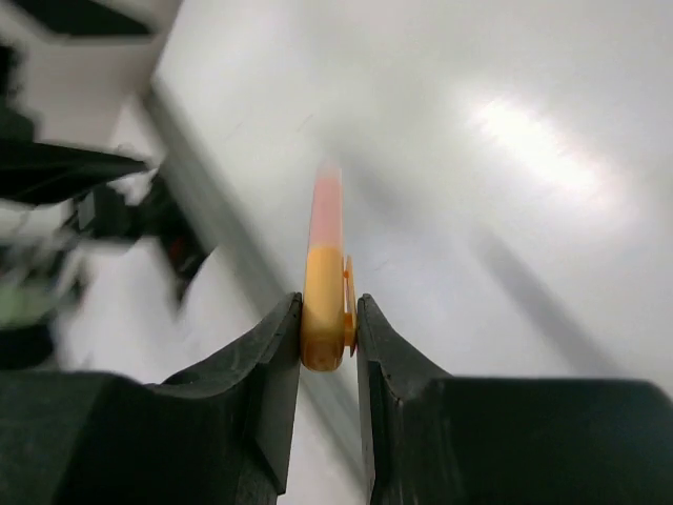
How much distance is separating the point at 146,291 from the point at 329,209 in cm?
61.8

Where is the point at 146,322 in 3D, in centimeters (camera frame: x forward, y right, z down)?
(68.3, -33.2, 12.1)

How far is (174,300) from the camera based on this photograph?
0.63 metres

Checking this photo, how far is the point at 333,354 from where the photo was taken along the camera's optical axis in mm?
90

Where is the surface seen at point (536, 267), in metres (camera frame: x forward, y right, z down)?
(0.301, 0.140, 0.013)

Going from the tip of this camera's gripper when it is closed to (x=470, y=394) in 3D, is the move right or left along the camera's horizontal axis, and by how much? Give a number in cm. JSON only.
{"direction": "right", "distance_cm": 1.6}

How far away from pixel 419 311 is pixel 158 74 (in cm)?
60.8

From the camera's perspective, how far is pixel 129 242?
55.1 centimetres

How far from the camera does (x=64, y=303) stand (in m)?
0.93

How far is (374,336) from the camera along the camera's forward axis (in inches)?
3.87

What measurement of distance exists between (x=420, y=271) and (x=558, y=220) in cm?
11.8

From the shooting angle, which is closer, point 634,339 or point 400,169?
point 634,339

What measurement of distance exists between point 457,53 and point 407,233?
15.7cm

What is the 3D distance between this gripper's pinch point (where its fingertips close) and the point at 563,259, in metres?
0.21

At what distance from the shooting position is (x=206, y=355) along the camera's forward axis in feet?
1.86

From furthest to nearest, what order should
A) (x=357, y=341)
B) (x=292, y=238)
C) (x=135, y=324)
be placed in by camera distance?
1. (x=135, y=324)
2. (x=292, y=238)
3. (x=357, y=341)

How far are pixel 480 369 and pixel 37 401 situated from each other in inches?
13.07

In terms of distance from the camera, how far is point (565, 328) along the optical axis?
288mm

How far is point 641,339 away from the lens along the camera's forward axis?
26.0cm

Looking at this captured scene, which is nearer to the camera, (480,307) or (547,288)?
(547,288)

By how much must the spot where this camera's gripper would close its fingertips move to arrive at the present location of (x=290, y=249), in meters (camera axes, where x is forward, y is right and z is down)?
(0.318, -0.056, -0.019)

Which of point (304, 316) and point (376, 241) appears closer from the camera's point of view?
point (304, 316)

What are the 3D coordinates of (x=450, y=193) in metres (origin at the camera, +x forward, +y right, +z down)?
(0.346, 0.088, -0.047)

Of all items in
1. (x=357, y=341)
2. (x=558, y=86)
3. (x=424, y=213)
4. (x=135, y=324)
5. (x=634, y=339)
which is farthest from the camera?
(x=135, y=324)

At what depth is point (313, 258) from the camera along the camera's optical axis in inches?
5.73

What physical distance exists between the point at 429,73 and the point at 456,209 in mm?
125

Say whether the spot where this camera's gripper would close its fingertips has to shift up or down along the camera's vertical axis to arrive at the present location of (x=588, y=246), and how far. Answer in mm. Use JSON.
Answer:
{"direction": "up", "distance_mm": 21}
